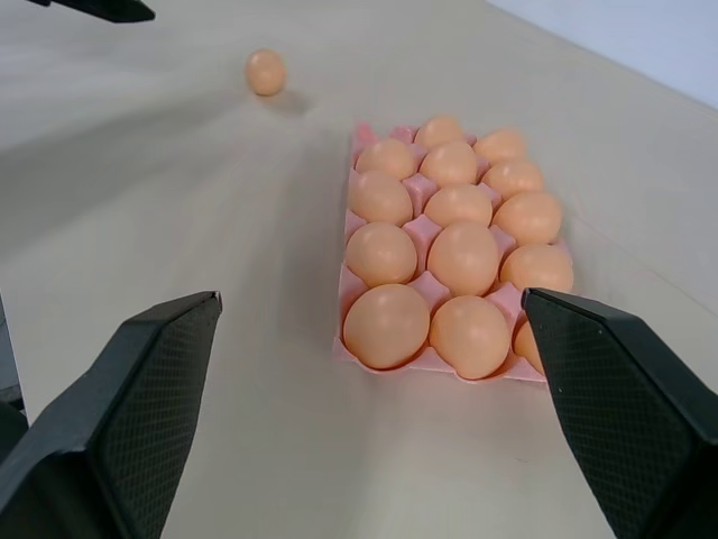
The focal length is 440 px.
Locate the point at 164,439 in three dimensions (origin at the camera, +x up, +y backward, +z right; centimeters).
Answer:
(-2.8, -7.1, -3.0)

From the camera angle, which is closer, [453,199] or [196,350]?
[196,350]

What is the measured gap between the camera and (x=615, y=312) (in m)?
0.079

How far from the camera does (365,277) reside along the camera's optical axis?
0.253 meters

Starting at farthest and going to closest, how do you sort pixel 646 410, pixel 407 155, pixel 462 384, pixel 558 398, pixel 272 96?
pixel 272 96 > pixel 407 155 > pixel 462 384 > pixel 558 398 > pixel 646 410

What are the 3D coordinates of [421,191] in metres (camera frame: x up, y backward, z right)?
(0.054, -0.309, 0.048)

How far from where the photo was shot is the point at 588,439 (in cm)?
7.7

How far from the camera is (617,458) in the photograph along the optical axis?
0.069 m

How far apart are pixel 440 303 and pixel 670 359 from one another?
0.181 metres

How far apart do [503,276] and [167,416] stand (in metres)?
0.235

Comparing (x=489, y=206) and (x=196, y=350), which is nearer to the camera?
(x=196, y=350)

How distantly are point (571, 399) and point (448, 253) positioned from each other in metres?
0.184

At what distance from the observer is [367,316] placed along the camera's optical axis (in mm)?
227

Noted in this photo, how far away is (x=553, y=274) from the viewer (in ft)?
0.853

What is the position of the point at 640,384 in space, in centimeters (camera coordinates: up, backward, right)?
(-1.7, -6.5, 4.3)

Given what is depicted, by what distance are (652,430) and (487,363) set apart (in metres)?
0.164

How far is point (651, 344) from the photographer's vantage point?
0.070 m

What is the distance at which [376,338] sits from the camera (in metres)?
0.225

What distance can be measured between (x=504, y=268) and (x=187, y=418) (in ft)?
0.753

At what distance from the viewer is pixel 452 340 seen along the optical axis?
227 mm

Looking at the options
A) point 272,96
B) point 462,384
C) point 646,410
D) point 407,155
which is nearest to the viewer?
point 646,410

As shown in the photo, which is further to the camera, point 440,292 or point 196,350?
point 440,292
